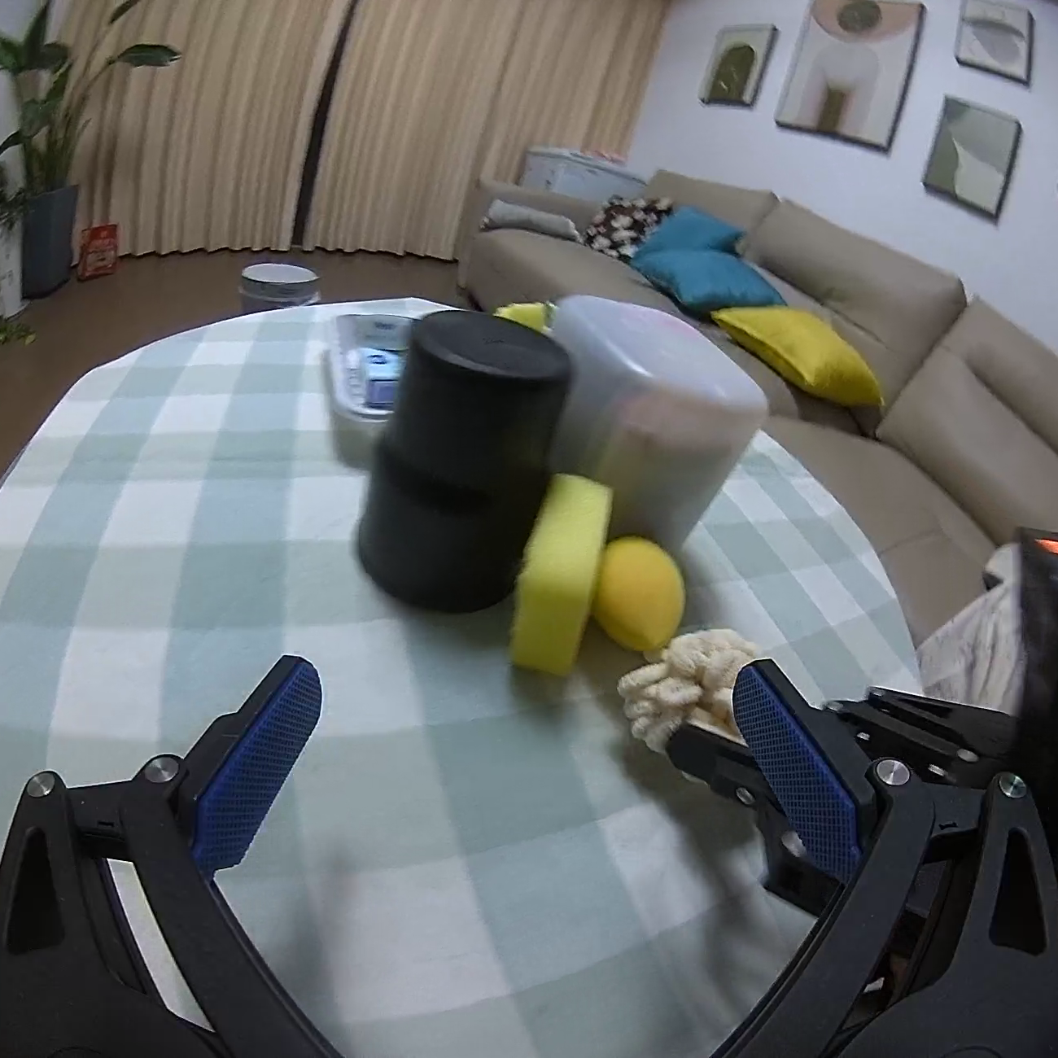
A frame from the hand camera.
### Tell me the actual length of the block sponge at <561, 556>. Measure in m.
0.082 meters

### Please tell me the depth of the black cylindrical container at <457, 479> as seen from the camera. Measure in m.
0.187 meters

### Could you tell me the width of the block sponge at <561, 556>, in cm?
2.6 centimeters

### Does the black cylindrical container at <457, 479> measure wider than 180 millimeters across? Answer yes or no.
no

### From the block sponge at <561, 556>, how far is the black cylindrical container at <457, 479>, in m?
0.048 meters

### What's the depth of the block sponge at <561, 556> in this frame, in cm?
17.7 centimeters

